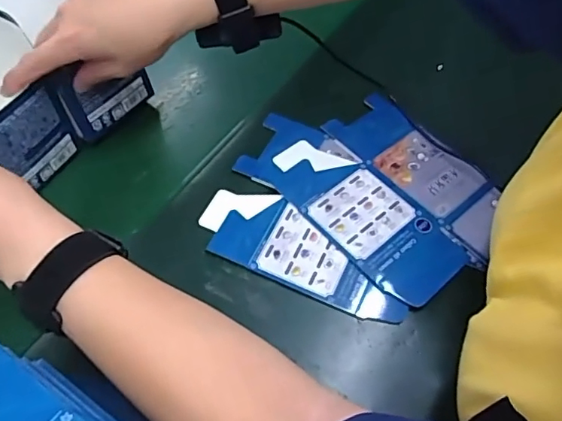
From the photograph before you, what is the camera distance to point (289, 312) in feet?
1.307

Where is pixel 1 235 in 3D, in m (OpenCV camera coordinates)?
(-0.154, 0.014, 0.295)

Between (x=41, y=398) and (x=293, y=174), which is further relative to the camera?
(x=293, y=174)

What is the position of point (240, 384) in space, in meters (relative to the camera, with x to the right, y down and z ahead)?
(-0.021, 0.092, 0.279)

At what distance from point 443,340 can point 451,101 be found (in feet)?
0.875

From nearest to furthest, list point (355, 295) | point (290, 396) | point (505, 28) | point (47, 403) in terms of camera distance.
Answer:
point (47, 403)
point (290, 396)
point (505, 28)
point (355, 295)

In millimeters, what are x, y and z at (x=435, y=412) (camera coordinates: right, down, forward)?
(111, 145, 371)

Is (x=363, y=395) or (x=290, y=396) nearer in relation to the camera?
(x=290, y=396)

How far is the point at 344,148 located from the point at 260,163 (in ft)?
0.262

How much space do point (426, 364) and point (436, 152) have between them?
19.8 cm

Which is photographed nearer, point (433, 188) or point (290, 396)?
point (290, 396)

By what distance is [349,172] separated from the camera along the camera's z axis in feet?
1.521

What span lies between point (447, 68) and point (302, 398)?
15.98 inches

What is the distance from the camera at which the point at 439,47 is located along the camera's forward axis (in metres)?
0.552

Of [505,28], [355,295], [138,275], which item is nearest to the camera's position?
[138,275]

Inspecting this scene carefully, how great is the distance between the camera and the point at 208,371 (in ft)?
0.922

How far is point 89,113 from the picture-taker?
1.516ft

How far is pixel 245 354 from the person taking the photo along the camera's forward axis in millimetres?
293

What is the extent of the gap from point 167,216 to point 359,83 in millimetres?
236

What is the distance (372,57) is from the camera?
565 millimetres

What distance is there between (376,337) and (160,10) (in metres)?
0.285

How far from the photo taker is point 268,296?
404mm

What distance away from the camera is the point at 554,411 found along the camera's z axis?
0.631ft
